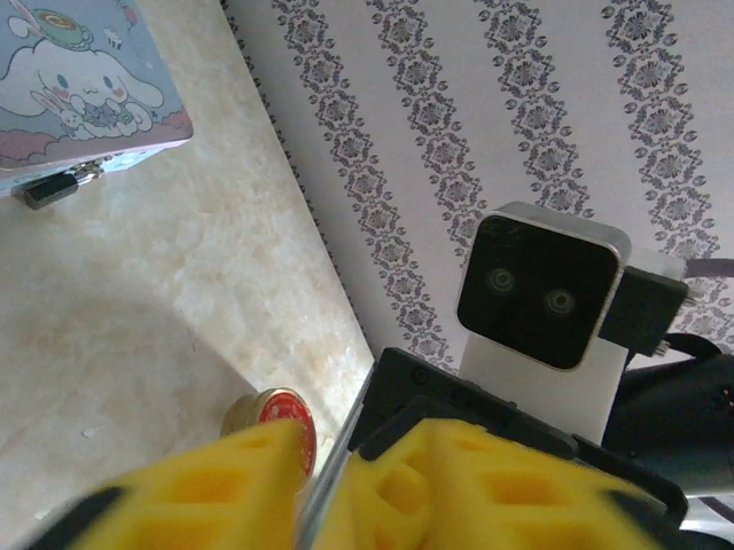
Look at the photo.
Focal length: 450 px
Question: Which of these two is further from the camera: the padlock at (52,190), the spot at (626,447)?
Answer: The padlock at (52,190).

Question: Which of these two is further from the camera: the spot at (678,124), the spot at (461,253)?
Answer: The spot at (461,253).

Question: Which of these two is further from the camera: the spot at (176,171), the spot at (381,240)?
Answer: The spot at (381,240).

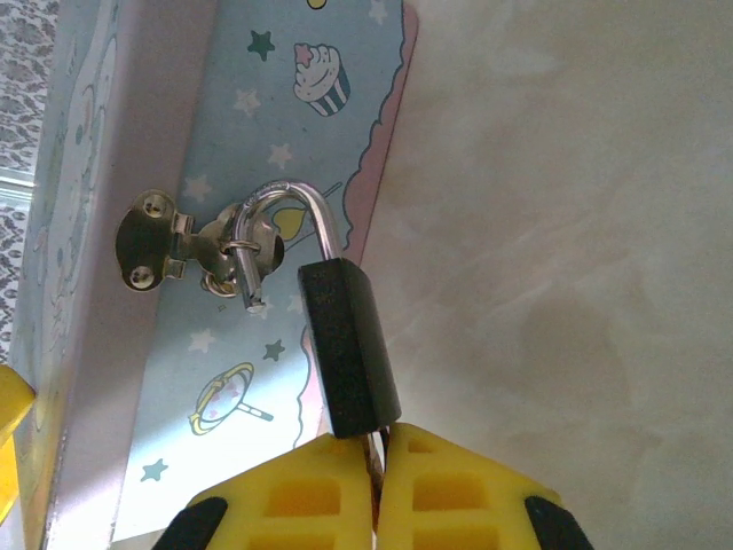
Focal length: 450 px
Question: Which of these two is further from the camera: the spot at (352,124), the spot at (204,54)?
Answer: The spot at (352,124).

Question: Which of these two is further from the camera: the padlock at (347,344), the spot at (278,149)?
Answer: The spot at (278,149).

Question: Which of these two is further from the camera: the spot at (494,324), the spot at (324,391)?
Answer: The spot at (494,324).

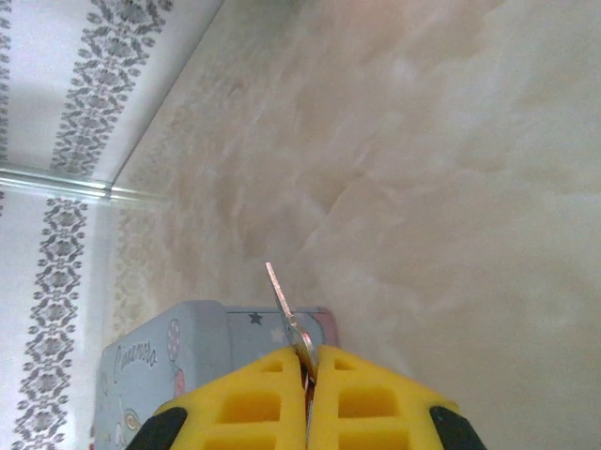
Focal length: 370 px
Question: Which of these two is further from the camera: the spot at (300,130), the spot at (211,345)?
Answer: The spot at (300,130).

Question: Which of these two is further from the camera: the spot at (297,283), the tin at (178,347)?
Answer: The spot at (297,283).

Question: Which of these two is further from the camera: the spot at (500,192), the spot at (250,326)?
Answer: The spot at (250,326).

